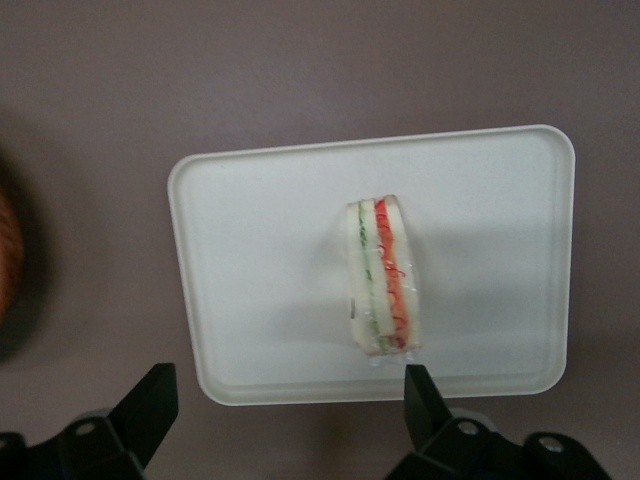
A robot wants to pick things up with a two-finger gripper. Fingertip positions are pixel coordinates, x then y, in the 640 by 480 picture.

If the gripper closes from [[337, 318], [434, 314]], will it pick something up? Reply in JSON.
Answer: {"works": true}

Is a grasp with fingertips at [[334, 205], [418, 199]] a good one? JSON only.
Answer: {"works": false, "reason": "slips"}

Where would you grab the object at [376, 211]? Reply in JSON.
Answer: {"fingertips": [[338, 326], [430, 299]]}

